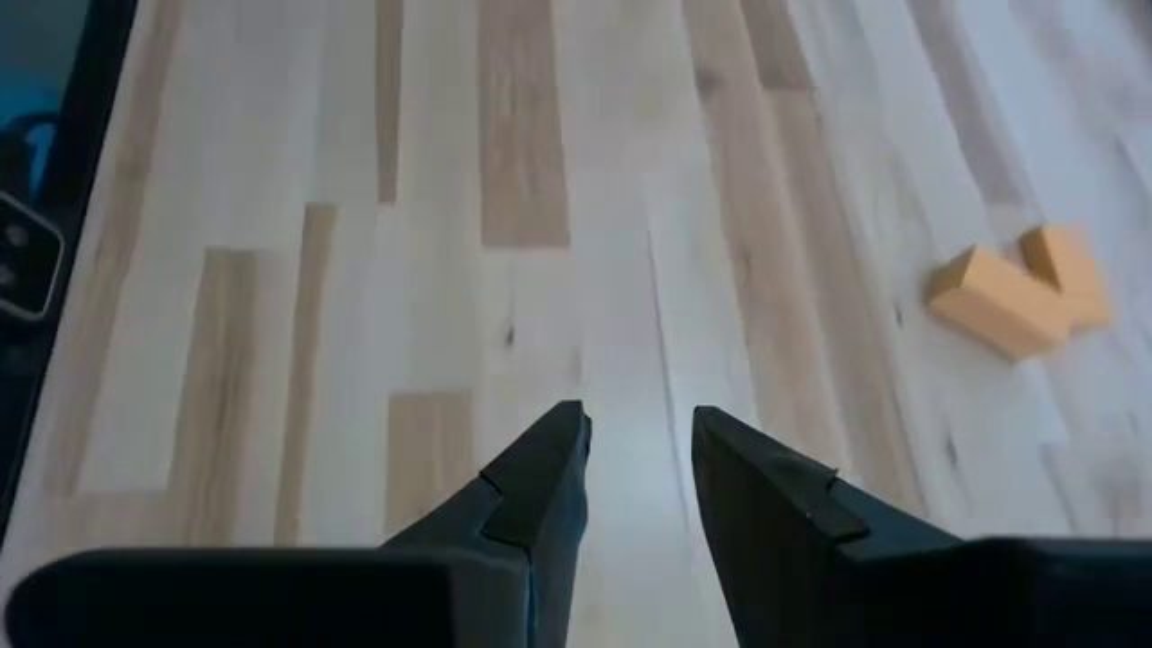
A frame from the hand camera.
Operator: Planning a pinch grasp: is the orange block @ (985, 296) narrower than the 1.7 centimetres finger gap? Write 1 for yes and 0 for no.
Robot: 0
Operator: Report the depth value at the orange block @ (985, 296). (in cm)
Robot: The camera sees the orange block @ (985, 296) at a depth of 30.4 centimetres.
